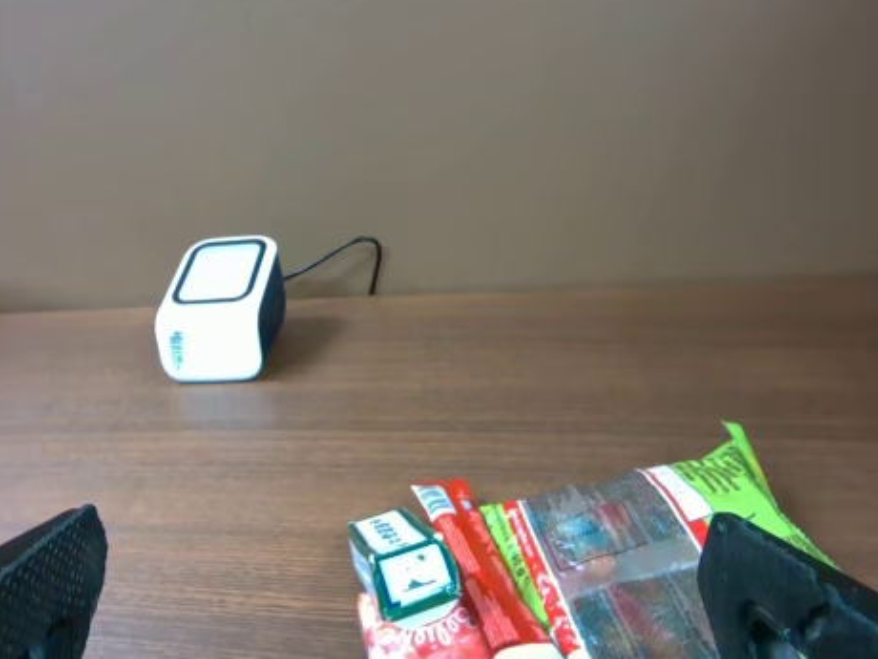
axial distance tip to the barcode at (432, 495): 7.6 in
required lateral move for the barcode at (432, 495): right
